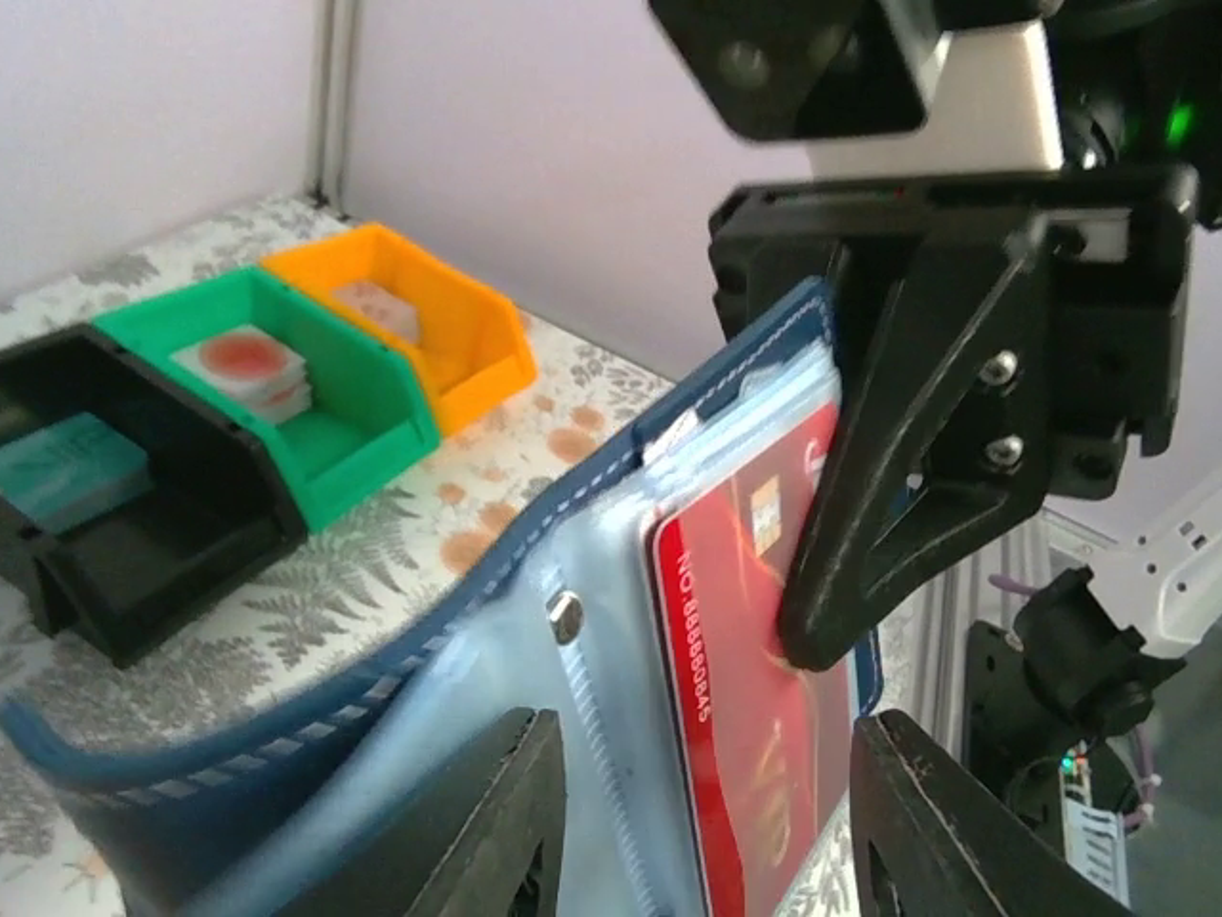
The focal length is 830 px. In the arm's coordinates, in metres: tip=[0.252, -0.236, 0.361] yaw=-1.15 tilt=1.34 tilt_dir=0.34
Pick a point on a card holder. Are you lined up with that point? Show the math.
Card holder: pixel (176, 807)
Where the gripper would land if lowered vertically: (643, 868)
Offset right in the picture: about -0.051 m
Offset up in the picture: about -0.016 m, after correcting for the viewing angle (in raw pixels, the point is above the landing spot)
Picture right, in the arm's axes = (cos(yaw), sin(yaw)) = (cos(-1.15), sin(-1.15)) = (0.408, -0.913)
Picture up, in the arm's axes = (-sin(yaw), cos(yaw)) = (0.913, 0.408)
Move = offset right * picture right + offset up * picture up = -0.051 * (0.408, -0.913) + (-0.016) * (0.913, 0.408) = (-0.035, 0.040) m
New position = tip + move = (0.252, -0.236) + (-0.035, 0.040) = (0.217, -0.196) m
Distance to move = sqrt((-0.035)^2 + 0.040^2) = 0.053 m
Lined up (within 0.02 m)? 0.053 >= 0.02, so no
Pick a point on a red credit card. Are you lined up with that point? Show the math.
Red credit card: pixel (766, 717)
Where the gripper would land if lowered vertically: (643, 868)
Offset right in the picture: about 0.019 m
Offset up in the picture: about 0.025 m
Picture right, in the arm's axes = (cos(yaw), sin(yaw)) = (cos(-1.15), sin(-1.15)) = (0.408, -0.913)
Picture up, in the arm's axes = (-sin(yaw), cos(yaw)) = (0.913, 0.408)
Move = offset right * picture right + offset up * picture up = 0.019 * (0.408, -0.913) + 0.025 * (0.913, 0.408) = (0.031, -0.007) m
New position = tip + move = (0.252, -0.236) + (0.031, -0.007) = (0.283, -0.243) m
Distance to move = sqrt(0.031^2 + (-0.007)^2) = 0.032 m
Lined up (within 0.02 m)? 0.032 >= 0.02, so no
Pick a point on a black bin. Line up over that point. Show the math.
Black bin: pixel (115, 600)
Where the gripper would land if lowered vertically: (643, 868)
Offset right in the picture: about -0.207 m
Offset up in the picture: about 0.214 m
Picture right, in the arm's axes = (cos(yaw), sin(yaw)) = (cos(-1.15), sin(-1.15)) = (0.408, -0.913)
Picture up, in the arm's axes = (-sin(yaw), cos(yaw)) = (0.913, 0.408)
Move = offset right * picture right + offset up * picture up = -0.207 * (0.408, -0.913) + 0.214 * (0.913, 0.408) = (0.111, 0.276) m
New position = tip + move = (0.252, -0.236) + (0.111, 0.276) = (0.363, 0.040) m
Distance to move = sqrt(0.111^2 + 0.276^2) = 0.297 m
Lined up before moving (within 0.02 m)? 0.297 >= 0.02, so no
